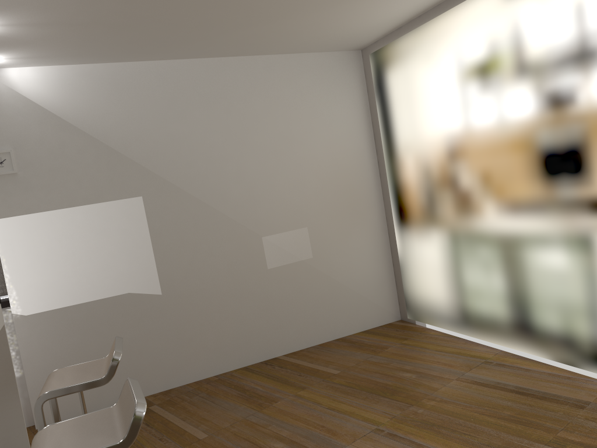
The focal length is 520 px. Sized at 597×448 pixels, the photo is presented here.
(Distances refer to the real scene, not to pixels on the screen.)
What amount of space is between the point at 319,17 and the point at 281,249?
2.04m

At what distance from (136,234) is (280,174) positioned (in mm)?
1391

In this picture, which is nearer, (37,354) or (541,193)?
(541,193)

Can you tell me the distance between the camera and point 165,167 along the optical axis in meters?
4.37

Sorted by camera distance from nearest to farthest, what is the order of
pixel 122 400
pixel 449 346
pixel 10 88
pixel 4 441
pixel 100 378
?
pixel 122 400 < pixel 100 378 < pixel 4 441 < pixel 10 88 < pixel 449 346

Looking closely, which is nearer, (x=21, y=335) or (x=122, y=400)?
(x=122, y=400)

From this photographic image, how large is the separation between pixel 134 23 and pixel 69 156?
1.27m

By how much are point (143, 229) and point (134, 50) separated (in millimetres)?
1418

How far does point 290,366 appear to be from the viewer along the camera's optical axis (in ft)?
14.7

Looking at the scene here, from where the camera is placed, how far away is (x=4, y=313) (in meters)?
4.00

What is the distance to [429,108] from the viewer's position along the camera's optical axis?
4327 mm

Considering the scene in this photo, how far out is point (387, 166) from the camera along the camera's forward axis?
16.5 ft

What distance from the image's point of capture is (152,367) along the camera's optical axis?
4337 millimetres

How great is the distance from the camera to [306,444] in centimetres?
310

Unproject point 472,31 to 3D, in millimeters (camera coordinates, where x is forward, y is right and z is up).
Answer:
(3749, 1262, 1397)

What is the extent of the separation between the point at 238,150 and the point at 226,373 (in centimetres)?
198

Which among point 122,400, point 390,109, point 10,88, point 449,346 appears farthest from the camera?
point 390,109

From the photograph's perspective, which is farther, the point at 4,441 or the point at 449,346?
the point at 449,346

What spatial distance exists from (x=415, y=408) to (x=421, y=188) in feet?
6.58

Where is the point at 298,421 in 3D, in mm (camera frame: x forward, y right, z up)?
(3419, -2, -1305)

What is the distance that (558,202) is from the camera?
3347mm

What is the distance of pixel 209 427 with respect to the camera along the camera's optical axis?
11.6 feet

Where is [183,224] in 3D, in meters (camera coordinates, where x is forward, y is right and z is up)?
(4.44, -0.98, 0.00)
